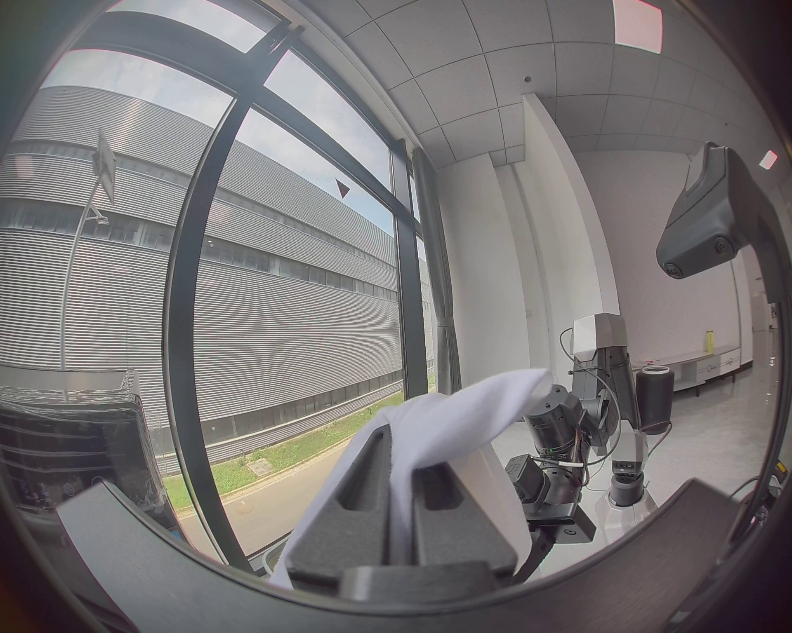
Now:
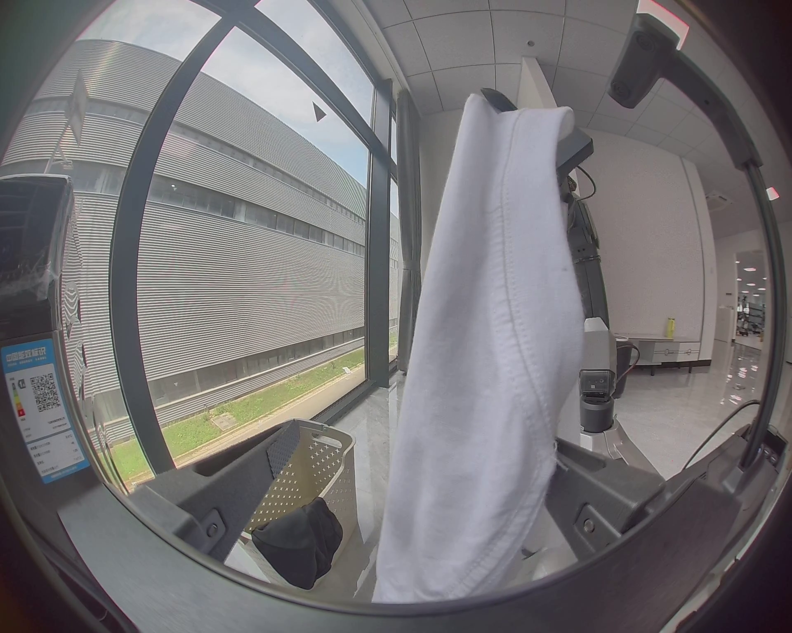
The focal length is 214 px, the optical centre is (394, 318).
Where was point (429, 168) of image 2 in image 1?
[451, 221]
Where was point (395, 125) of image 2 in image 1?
[414, 183]
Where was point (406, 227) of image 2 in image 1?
[436, 284]
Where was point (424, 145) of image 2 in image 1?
[443, 198]
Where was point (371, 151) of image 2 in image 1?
[395, 214]
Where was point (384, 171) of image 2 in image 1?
[409, 231]
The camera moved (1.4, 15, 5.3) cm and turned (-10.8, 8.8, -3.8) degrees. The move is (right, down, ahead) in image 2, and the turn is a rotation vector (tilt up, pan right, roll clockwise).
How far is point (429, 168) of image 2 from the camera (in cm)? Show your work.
Match in image 1: (451, 221)
Lens distortion: too large to triangulate
Depth ≈ 187.5 cm
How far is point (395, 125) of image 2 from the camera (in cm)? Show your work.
Match in image 1: (414, 183)
Lens distortion: too large to triangulate
Depth ≈ 156.8 cm
